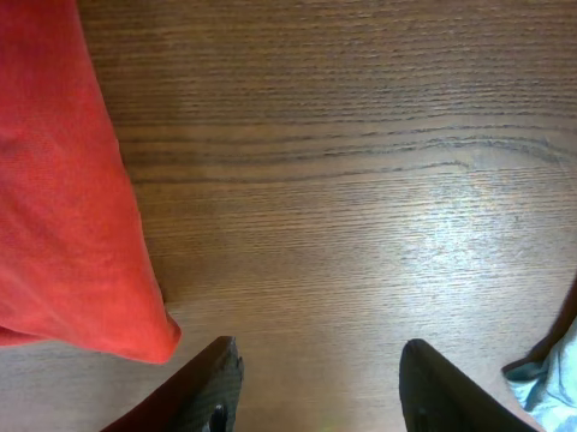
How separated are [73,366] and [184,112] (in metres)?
0.190

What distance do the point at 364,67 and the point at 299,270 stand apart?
0.113 metres

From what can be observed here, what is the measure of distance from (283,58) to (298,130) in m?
0.032

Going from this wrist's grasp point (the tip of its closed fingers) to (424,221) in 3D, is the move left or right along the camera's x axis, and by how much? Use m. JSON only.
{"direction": "right", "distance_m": 0.066}

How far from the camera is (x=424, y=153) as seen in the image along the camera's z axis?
0.602ft

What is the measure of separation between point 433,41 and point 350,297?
14.3 cm

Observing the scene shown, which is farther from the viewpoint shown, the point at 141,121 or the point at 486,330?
the point at 486,330

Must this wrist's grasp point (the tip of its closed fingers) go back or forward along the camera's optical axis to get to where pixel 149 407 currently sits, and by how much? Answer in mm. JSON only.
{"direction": "back", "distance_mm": 32}

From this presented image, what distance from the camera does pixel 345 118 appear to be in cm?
17.5

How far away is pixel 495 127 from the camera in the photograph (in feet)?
0.580

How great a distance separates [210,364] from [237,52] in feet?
0.420

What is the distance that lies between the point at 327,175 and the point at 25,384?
245mm

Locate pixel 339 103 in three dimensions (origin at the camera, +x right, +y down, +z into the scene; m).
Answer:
(0.023, -0.050, 0.172)

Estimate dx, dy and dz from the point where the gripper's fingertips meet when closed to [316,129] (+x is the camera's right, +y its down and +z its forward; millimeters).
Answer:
(6, -74, 83)

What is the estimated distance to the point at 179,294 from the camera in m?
0.229

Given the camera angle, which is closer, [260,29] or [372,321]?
[260,29]

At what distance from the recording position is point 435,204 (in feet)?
0.650

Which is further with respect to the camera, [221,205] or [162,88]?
[221,205]

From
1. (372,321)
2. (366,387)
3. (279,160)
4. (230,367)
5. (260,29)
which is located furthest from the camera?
(366,387)

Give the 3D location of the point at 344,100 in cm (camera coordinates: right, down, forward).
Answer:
(2.5, -5.1, 17.1)

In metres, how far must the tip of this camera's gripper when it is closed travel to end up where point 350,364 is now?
0.183

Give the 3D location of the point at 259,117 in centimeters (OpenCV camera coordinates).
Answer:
(-1.3, -4.4, 17.5)

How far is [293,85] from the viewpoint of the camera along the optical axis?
0.553 feet

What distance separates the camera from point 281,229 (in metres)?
0.206

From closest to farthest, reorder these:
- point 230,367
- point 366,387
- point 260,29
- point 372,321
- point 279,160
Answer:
point 230,367, point 260,29, point 279,160, point 372,321, point 366,387

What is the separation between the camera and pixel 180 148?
0.183 metres

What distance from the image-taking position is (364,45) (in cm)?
16.0
